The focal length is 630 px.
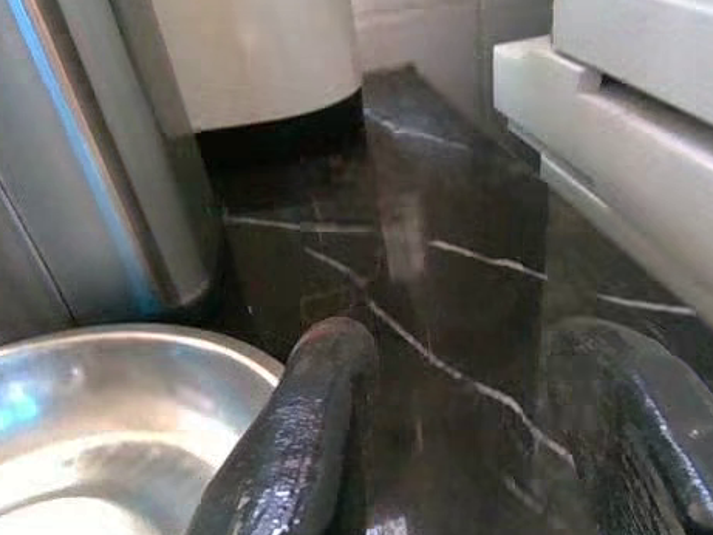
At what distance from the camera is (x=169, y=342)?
0.21 metres

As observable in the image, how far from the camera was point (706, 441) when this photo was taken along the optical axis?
0.06 m

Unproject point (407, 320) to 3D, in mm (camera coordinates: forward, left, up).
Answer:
(256, -21, -22)

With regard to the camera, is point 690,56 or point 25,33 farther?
point 690,56

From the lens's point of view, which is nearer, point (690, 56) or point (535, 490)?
point (535, 490)

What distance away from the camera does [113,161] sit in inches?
9.42

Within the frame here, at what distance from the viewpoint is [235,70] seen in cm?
38.9

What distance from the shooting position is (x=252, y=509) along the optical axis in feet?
0.20

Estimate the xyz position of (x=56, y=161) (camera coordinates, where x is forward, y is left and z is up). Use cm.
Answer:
(23.3, 11.0, 3.9)

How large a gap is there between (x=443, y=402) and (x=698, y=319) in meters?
0.11

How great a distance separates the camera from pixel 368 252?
0.30 meters

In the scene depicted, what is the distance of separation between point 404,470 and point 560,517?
0.162 feet

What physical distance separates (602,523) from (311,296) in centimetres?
21.3

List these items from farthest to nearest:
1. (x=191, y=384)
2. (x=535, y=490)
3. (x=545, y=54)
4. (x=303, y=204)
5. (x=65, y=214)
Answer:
1. (x=545, y=54)
2. (x=303, y=204)
3. (x=65, y=214)
4. (x=191, y=384)
5. (x=535, y=490)

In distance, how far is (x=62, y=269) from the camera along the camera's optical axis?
0.25m

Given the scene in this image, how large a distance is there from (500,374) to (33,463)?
0.16 m

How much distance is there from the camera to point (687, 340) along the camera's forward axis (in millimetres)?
219
